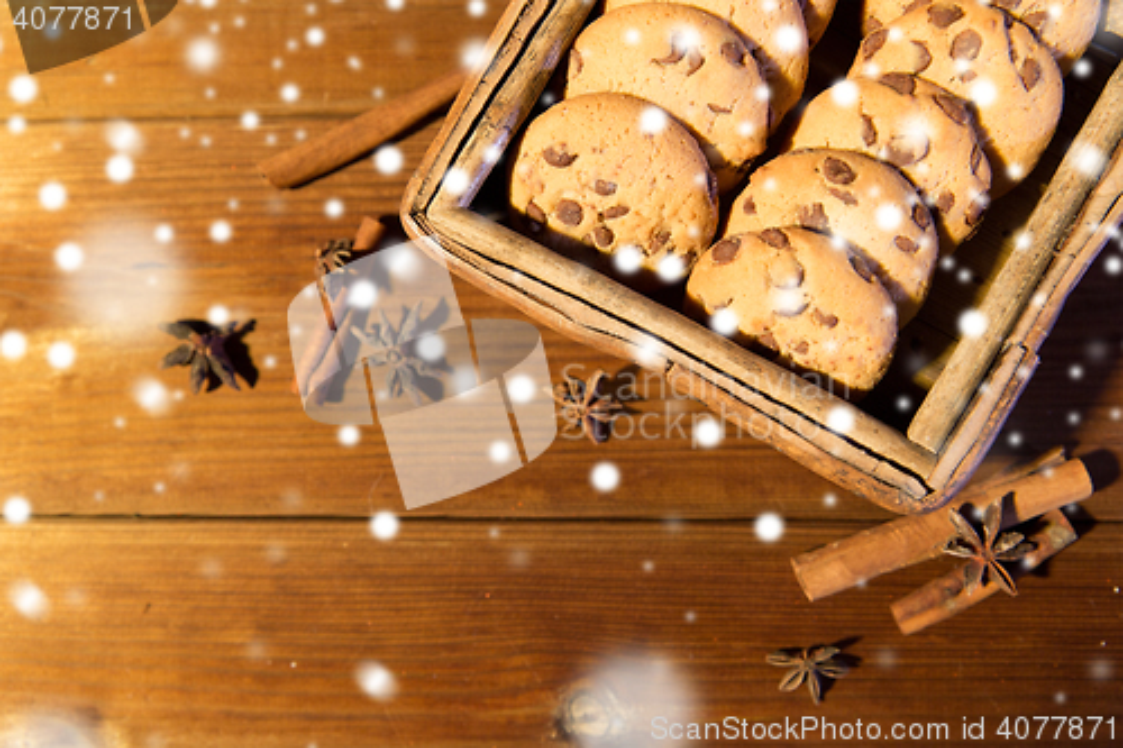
Query: Report the longest visible dimension of the round cookie at (x=798, y=302).
Result: Roughly 5.8 centimeters.
Query: The cinnamon stick at (x=933, y=531): how wide?
Result: Roughly 1.3 centimeters.
Query: please estimate depth for the star anise pod at (x=398, y=353)
Result: Roughly 27.2 centimeters.
